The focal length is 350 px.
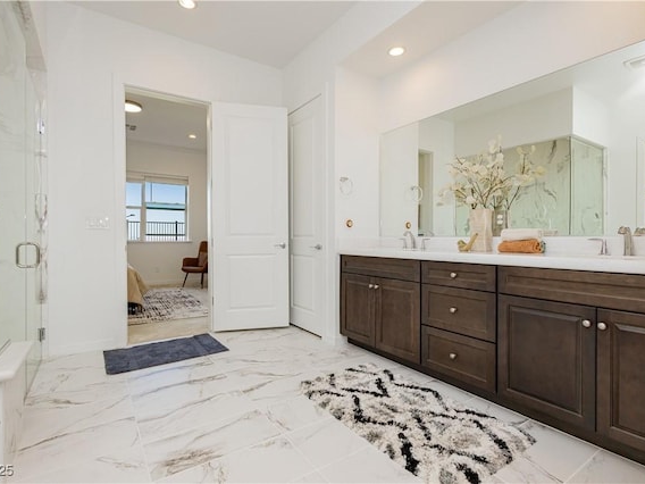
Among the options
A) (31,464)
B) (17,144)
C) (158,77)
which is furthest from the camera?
(158,77)

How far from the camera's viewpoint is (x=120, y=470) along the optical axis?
1.35 meters

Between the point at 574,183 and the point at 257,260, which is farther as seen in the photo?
the point at 257,260

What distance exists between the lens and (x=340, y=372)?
2391mm

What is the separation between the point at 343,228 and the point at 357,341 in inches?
38.2

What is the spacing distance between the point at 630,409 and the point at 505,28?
2.31 m

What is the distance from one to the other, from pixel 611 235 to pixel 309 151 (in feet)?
7.88

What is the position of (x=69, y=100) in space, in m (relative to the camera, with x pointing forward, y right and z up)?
(2.74, -2.04, 1.14)

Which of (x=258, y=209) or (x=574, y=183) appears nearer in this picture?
(x=574, y=183)

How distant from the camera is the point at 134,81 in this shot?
3.01 m

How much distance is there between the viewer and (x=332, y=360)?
2630 mm

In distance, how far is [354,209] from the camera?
10.4ft

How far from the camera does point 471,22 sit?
8.07 ft

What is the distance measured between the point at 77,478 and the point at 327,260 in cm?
219

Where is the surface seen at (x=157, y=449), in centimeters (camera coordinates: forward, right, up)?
(149, -72, -91)

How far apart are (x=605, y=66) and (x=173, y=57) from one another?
10.9 ft

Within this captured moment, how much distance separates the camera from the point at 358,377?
2.29 m

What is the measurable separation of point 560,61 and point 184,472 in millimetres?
2908

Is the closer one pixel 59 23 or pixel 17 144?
pixel 17 144

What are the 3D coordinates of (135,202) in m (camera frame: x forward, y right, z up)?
(6.46, -3.55, 0.74)

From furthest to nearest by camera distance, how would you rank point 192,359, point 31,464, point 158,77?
point 158,77 > point 192,359 > point 31,464

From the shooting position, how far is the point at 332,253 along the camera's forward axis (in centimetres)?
307

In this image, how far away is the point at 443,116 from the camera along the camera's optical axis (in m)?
2.79
